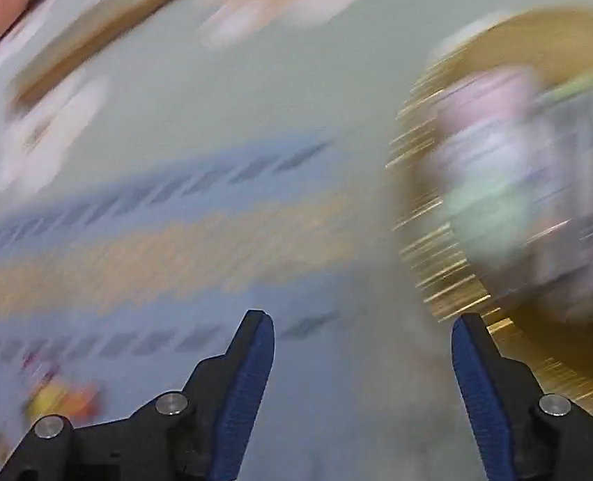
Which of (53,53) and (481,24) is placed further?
(53,53)

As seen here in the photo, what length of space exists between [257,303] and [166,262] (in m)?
0.09

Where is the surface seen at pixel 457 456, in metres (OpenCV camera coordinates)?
(0.088, 0.128, 0.216)

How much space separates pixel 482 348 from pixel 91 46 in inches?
22.45

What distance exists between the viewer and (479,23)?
316 millimetres

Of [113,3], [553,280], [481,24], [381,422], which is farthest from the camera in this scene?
[113,3]

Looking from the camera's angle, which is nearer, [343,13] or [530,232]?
[530,232]

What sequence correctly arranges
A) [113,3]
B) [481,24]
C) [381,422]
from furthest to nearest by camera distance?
[113,3], [481,24], [381,422]

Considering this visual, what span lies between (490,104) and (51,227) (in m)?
0.41

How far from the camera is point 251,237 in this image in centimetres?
30.9

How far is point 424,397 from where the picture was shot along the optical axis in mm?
235

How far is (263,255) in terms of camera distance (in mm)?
302

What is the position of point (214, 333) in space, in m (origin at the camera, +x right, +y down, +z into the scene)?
(-0.058, 0.064, 0.293)

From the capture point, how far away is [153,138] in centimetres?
38.3

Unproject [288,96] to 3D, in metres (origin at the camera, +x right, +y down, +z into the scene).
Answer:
(-0.008, -0.120, 0.349)

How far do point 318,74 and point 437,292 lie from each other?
0.683ft

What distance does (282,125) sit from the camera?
33.9 centimetres

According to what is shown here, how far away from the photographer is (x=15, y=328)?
0.36 m

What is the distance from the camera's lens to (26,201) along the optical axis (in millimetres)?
426

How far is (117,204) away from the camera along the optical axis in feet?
1.21

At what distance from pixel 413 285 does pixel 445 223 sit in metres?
0.07

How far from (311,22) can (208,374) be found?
372mm

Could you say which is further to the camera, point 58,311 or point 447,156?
point 58,311
